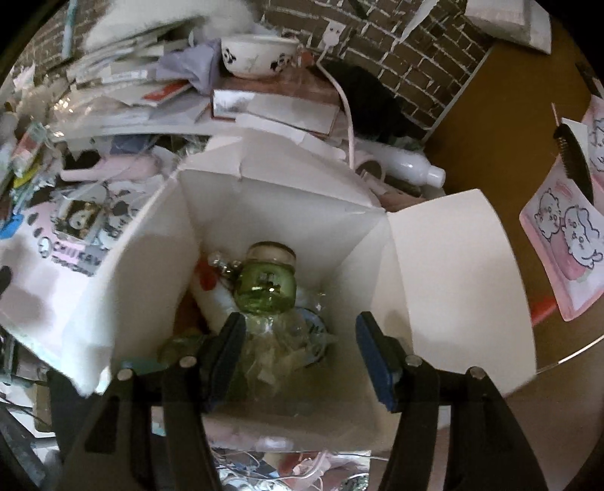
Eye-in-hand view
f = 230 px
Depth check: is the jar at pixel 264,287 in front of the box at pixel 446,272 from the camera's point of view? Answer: No
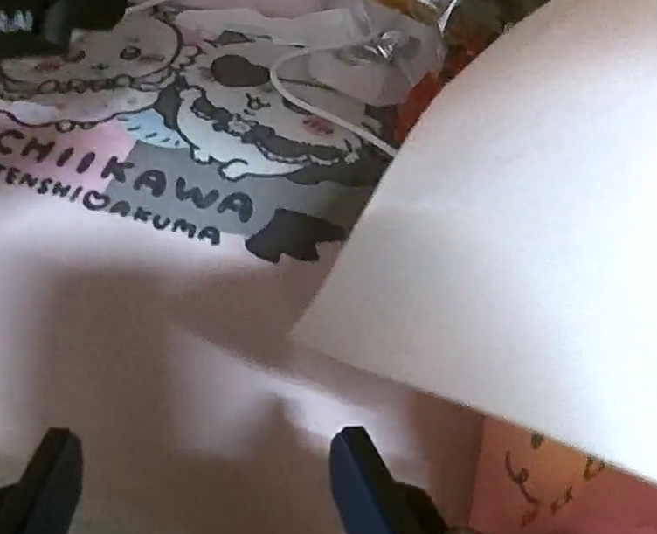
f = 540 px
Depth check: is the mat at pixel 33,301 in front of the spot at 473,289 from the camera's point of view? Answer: No
